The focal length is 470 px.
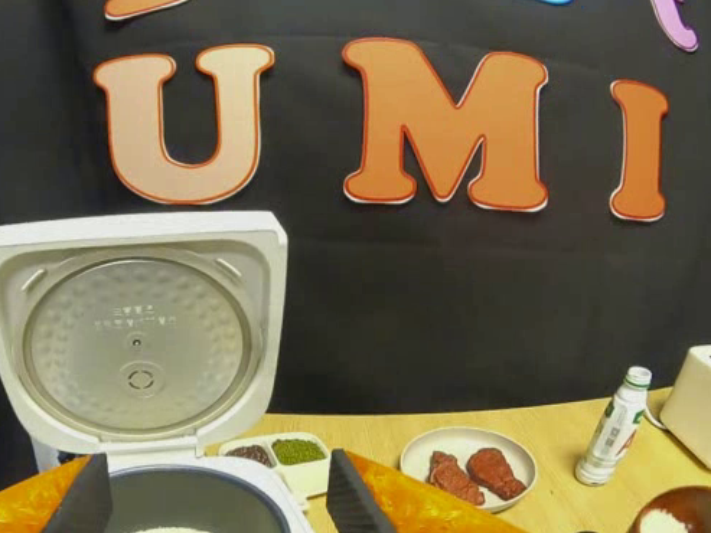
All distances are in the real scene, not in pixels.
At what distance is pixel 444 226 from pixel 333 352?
310mm

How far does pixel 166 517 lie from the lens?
0.386m

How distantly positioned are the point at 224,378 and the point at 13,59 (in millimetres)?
871

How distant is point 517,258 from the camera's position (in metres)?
0.774

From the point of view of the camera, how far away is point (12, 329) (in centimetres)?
28.4

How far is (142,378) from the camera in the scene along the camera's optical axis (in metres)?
0.359

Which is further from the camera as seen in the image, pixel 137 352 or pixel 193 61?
pixel 193 61

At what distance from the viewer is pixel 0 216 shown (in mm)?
749

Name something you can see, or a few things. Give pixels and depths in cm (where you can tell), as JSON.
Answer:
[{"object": "dark brown wooden spoon", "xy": [685, 523]}, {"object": "pale wooden table", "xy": [558, 473], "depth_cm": 61.9}]

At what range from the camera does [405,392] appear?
82.4cm

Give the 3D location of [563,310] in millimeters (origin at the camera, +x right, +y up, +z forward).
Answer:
(394, -86, 797)

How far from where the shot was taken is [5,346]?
28.0 centimetres

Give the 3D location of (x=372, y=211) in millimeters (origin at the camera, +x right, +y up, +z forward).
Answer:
(31, 102, 755)

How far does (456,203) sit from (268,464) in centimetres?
54.5

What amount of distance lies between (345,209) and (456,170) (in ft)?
0.663

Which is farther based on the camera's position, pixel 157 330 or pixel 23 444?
pixel 23 444

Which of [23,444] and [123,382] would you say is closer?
[123,382]

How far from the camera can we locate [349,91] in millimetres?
715
